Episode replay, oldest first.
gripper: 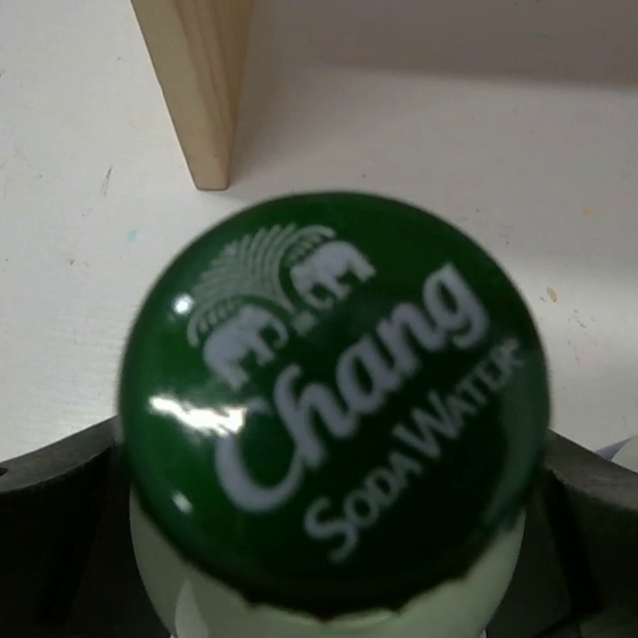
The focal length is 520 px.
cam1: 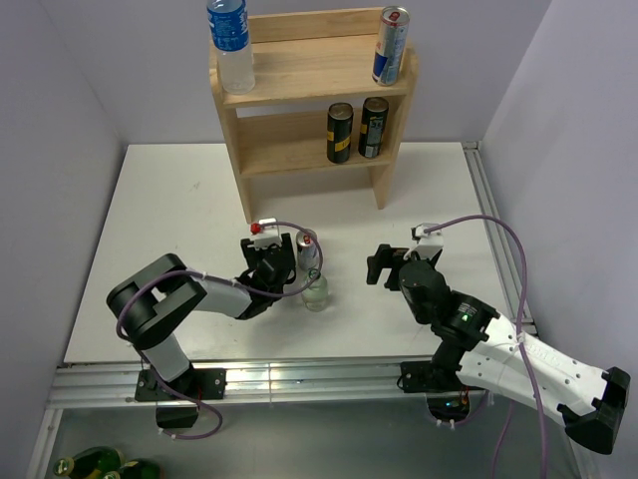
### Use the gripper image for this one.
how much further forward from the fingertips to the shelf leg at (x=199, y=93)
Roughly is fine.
10 cm.

